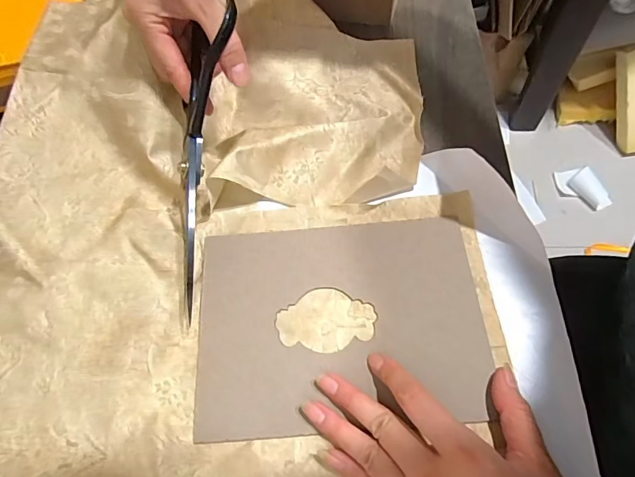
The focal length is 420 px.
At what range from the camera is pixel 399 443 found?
0.245 metres

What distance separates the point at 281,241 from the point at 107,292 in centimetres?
13.1

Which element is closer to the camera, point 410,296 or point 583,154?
point 410,296

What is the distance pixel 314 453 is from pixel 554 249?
103.3 cm

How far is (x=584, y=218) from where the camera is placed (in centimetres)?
111.7

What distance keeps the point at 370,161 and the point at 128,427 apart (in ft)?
0.883

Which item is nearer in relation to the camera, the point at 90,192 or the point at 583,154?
the point at 90,192

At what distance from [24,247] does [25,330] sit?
62 mm

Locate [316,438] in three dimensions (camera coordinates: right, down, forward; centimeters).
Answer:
(-0.1, 13.1, 27.6)

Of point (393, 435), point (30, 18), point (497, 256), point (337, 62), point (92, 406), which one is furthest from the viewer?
point (30, 18)

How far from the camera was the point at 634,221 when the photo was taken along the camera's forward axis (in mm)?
1079

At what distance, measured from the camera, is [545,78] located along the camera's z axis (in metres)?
1.169

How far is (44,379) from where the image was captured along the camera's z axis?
278mm

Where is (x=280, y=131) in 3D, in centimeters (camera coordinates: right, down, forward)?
(-3.1, -8.8, 34.7)

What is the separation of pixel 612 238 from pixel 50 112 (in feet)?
3.976

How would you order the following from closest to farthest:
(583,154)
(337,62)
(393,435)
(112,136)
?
(393,435) → (112,136) → (337,62) → (583,154)

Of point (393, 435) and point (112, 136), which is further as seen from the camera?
point (112, 136)

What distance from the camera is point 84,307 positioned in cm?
29.6

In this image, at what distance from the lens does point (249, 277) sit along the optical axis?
1.053ft

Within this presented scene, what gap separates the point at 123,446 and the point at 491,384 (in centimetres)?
23.9

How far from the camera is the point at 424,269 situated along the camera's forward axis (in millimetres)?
321

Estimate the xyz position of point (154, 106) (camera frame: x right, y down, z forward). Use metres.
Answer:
(-0.133, -0.108, 0.344)

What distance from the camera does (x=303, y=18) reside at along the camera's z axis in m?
0.417
